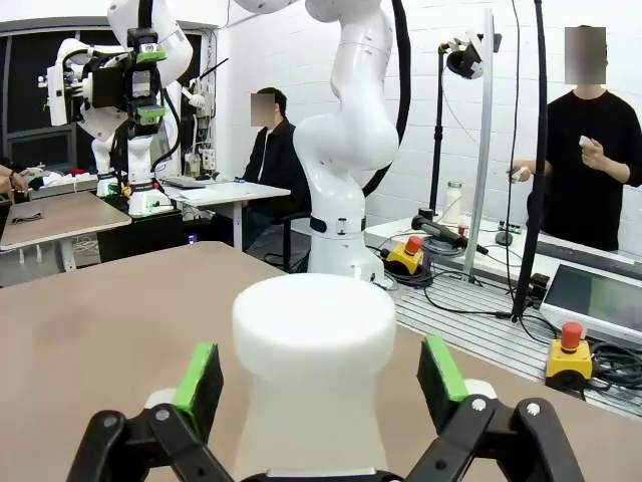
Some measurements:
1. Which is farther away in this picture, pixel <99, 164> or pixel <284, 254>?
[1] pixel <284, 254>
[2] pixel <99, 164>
[1] pixel <284, 254>
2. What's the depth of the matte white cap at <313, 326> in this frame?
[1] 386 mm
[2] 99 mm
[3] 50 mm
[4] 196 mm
[2] 99 mm
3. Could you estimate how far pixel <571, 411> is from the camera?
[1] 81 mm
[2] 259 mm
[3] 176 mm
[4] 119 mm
[2] 259 mm
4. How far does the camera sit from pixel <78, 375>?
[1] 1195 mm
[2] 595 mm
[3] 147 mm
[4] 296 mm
[4] 296 mm
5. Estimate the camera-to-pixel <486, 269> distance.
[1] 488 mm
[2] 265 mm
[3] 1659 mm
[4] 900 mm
[4] 900 mm
